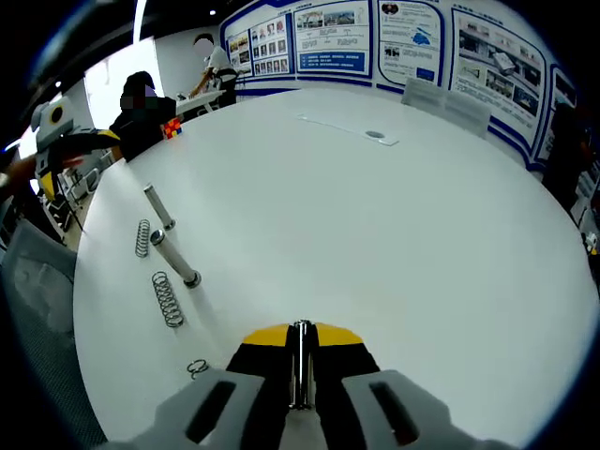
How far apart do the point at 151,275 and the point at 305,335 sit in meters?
0.157

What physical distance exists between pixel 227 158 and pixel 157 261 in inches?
8.01

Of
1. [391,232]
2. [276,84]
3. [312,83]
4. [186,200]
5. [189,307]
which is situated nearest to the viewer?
[189,307]

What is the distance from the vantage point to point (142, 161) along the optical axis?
371 millimetres

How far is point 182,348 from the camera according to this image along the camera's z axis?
106mm

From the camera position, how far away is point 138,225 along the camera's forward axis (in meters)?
0.199

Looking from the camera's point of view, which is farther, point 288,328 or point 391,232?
point 391,232

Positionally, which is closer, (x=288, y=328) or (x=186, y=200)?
(x=288, y=328)

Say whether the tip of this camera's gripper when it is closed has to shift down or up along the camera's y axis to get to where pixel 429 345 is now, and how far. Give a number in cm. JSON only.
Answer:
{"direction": "down", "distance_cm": 1.8}

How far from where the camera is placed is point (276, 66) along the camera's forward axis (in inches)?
90.03

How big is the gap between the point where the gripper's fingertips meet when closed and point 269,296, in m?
0.034

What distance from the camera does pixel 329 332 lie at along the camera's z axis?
0.289 ft

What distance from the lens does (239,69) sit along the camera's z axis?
9.373 feet

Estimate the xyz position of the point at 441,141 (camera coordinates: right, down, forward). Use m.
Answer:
(0.339, -0.224, 0.363)

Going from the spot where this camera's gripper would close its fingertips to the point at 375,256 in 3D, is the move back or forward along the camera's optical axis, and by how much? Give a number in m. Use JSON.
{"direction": "forward", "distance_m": 0.031}

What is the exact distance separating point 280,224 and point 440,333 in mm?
167

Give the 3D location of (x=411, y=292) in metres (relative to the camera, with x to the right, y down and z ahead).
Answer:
(0.083, 0.046, 0.132)

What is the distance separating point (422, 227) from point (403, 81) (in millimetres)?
2088

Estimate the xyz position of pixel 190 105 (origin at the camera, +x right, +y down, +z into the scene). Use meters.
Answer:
(-1.159, -1.307, 1.488)

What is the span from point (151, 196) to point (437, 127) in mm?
718

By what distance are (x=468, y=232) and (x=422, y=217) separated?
6.5 centimetres

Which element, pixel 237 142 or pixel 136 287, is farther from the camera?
pixel 237 142

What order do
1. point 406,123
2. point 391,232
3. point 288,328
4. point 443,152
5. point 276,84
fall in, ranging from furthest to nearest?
point 276,84, point 406,123, point 443,152, point 391,232, point 288,328

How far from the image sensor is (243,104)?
66.2cm

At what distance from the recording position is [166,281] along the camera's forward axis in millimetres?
137

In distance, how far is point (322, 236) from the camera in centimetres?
17.4

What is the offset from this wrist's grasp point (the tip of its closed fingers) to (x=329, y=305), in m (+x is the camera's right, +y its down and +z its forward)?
(0.014, -0.011, 0.006)
